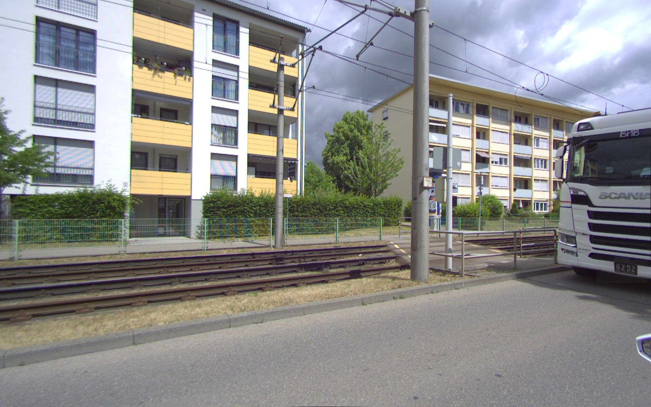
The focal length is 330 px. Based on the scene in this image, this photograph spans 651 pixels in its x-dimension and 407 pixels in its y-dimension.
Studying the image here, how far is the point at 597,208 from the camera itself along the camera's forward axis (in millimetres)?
6810

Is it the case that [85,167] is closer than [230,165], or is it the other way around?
[85,167]

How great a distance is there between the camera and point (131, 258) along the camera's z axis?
31.0 ft

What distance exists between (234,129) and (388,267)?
1577 centimetres

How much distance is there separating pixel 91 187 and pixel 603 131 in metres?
17.7

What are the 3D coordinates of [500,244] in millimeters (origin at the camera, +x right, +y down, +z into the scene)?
(7104, 1528, 13769)

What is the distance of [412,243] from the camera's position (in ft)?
21.7

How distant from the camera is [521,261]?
8.74 metres

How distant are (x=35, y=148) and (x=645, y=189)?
19.3 meters

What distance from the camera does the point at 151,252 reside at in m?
10.7

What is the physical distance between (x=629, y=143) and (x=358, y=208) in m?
15.2

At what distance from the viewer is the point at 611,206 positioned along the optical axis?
6.37m

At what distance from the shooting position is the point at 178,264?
28.5ft

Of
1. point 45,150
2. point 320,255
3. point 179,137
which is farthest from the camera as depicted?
point 179,137

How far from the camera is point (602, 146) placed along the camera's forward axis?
7.99 m

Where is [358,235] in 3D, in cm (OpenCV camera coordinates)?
(158, 147, 1728)

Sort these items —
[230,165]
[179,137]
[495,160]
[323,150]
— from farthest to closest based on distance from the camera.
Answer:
[323,150]
[495,160]
[230,165]
[179,137]

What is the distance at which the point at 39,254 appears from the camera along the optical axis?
958 centimetres

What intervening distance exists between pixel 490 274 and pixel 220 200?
13834mm

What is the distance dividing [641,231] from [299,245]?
1004 cm

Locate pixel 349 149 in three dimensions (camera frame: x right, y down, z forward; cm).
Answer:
(328, -809, 5012)

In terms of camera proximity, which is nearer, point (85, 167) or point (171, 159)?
point (85, 167)
